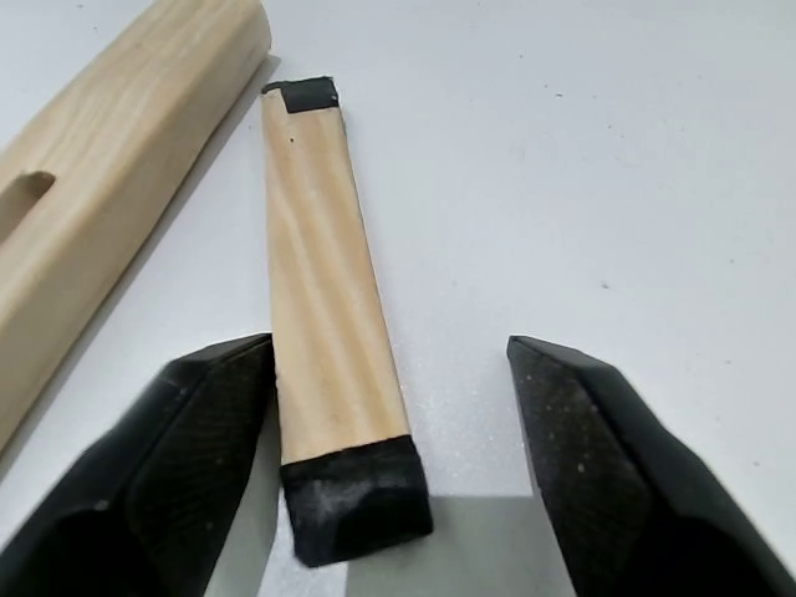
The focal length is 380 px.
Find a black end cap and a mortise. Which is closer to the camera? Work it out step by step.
Black end cap: pixel (357, 500), depth: about 7.4 cm
Mortise: pixel (26, 189), depth: about 10.3 cm
Depths: 7.4 < 10.3
Closer to the camera: black end cap
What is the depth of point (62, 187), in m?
0.100
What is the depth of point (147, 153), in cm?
11.0
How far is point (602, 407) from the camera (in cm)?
6.2
